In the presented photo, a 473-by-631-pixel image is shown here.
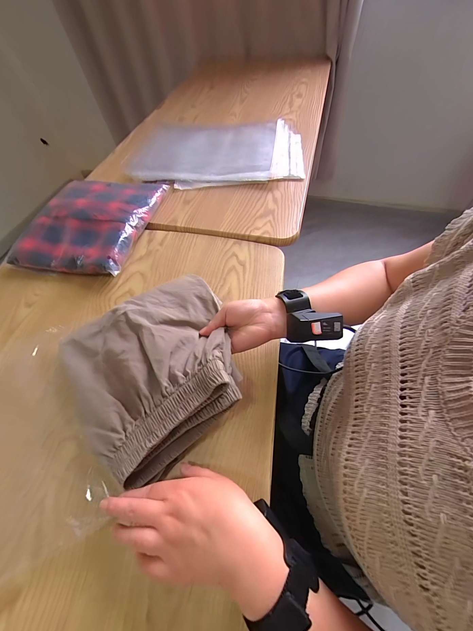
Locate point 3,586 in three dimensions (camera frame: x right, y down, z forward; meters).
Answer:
(-0.246, 0.286, 0.263)

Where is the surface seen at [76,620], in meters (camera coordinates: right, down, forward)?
(-0.162, 0.309, 0.252)

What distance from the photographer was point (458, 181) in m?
1.44

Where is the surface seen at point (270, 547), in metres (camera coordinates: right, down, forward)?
(0.028, 0.192, 0.206)

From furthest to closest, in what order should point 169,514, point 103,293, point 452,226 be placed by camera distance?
1. point 103,293
2. point 452,226
3. point 169,514

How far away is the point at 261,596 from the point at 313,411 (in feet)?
0.91

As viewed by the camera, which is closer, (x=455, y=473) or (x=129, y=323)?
(x=455, y=473)

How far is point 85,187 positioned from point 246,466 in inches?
26.08

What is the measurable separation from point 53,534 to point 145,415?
15.9cm

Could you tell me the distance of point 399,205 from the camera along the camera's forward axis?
168.2cm

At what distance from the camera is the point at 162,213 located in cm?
57.0

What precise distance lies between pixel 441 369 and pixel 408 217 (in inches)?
74.42

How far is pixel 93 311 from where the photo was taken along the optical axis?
45.2cm

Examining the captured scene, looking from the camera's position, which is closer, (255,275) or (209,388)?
(209,388)

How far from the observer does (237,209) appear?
1.888 feet

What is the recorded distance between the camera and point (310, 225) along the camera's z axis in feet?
5.77

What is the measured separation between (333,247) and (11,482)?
5.328 ft

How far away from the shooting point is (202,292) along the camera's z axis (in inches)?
14.91

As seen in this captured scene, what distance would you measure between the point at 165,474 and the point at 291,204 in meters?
0.57

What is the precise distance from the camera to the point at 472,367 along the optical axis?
0.17 metres

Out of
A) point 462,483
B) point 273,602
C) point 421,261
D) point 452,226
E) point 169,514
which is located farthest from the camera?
point 421,261

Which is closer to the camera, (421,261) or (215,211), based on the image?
(421,261)

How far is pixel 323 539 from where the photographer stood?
364 millimetres
